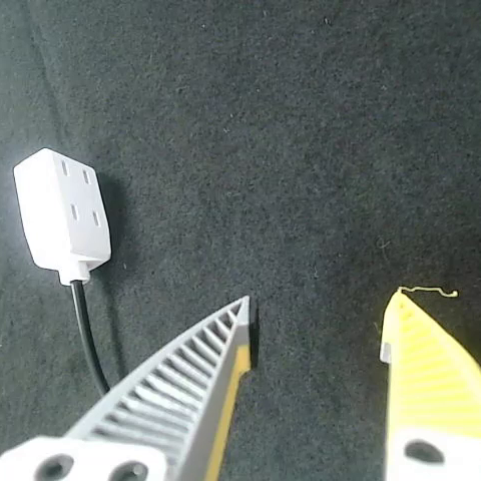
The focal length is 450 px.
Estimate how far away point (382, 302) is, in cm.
15.3
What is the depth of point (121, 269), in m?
0.202
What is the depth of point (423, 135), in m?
0.160
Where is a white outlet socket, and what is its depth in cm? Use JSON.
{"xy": [63, 212], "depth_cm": 18.9}
